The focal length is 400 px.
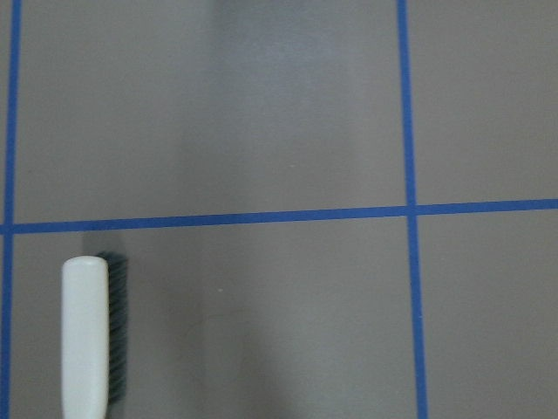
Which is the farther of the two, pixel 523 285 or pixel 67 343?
pixel 523 285

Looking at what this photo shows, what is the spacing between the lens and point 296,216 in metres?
0.392

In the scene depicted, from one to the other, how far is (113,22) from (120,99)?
0.080 meters

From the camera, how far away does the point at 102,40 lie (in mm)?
404

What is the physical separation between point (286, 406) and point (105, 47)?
1.290 ft

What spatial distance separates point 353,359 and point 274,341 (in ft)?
0.253

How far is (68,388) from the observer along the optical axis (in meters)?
0.338

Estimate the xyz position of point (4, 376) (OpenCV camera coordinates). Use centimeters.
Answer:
(-26.7, 16.3, 38.8)

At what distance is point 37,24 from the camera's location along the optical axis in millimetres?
406

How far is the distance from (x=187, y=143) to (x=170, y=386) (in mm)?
234

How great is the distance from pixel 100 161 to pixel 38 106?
8.5cm

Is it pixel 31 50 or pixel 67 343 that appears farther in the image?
pixel 31 50

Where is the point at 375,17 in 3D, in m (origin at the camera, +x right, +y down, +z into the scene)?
(0.095, -0.189, 0.400)

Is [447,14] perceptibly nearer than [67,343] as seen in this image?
No

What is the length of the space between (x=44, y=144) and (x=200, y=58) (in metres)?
0.176

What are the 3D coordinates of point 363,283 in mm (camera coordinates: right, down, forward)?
(80, 72, 387)

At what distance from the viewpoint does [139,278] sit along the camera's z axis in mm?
391

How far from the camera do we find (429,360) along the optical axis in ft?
1.254

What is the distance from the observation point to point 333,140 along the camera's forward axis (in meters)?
0.395

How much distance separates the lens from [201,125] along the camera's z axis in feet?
1.304

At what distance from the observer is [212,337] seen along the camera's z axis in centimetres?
38.7
